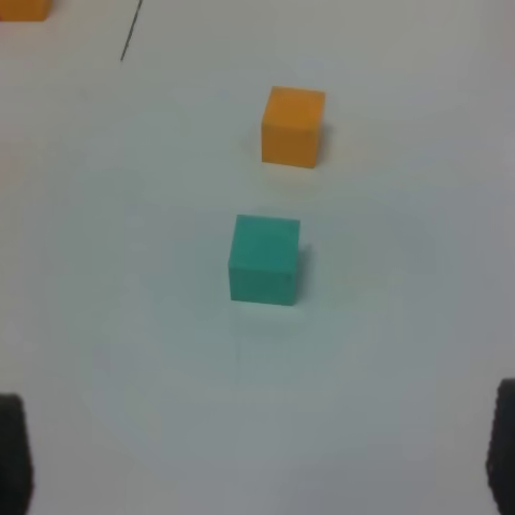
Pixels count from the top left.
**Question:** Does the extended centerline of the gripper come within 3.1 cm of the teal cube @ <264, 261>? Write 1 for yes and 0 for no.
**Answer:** 0

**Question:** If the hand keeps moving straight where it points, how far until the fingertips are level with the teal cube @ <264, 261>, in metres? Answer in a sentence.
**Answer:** Depth-wise, along the approach, the teal cube @ <264, 261> lies in front of the fingers by 0.258 m.

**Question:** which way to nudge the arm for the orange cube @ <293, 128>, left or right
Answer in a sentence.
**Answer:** With respect to the fingers, the orange cube @ <293, 128> is located on the right.

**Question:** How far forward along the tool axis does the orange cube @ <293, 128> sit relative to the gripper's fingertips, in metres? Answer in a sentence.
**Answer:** The fingertips would come level with the orange cube @ <293, 128> after a forward move of 0.358 m.

